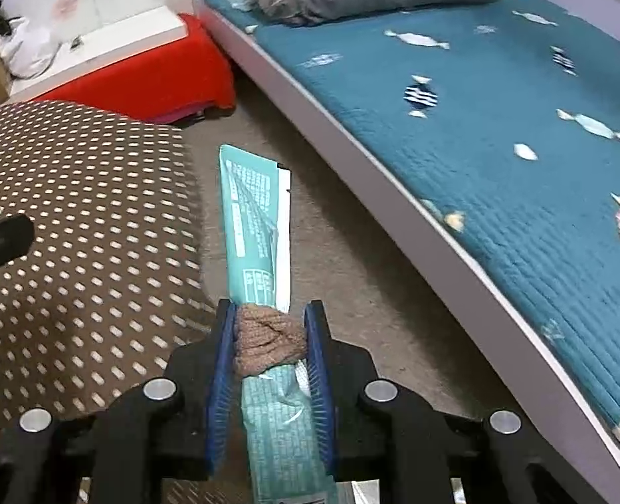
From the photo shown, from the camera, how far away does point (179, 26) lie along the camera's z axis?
114.1 centimetres

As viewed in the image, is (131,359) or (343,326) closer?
(131,359)

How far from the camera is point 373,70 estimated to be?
0.84m

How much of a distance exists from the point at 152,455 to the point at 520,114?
2.860 feet

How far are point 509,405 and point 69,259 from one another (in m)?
0.90

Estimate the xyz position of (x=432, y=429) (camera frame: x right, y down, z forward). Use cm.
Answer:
(2.4, 3.4, 7.1)

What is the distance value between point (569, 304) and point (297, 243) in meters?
0.74

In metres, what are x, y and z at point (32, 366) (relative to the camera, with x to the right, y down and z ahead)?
(-0.144, 0.065, 0.175)

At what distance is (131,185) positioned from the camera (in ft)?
0.83

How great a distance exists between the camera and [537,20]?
1057mm

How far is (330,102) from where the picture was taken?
785mm

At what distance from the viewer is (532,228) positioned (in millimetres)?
554

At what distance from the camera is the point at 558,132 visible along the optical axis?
695 millimetres

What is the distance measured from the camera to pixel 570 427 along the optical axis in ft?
1.46

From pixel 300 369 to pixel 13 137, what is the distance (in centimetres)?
36.3

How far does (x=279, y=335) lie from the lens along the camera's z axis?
0.11 m

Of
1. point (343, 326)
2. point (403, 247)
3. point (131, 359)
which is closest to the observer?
point (131, 359)

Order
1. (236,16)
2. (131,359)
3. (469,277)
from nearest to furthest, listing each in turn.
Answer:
(131,359), (469,277), (236,16)

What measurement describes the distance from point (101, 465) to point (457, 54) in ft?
3.49

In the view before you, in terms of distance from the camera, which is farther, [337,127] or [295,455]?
[337,127]

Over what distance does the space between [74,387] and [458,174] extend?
0.61 metres

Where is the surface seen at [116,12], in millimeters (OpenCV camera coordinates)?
(-718, -893, 1225)

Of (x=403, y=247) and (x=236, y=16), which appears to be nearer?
(x=403, y=247)
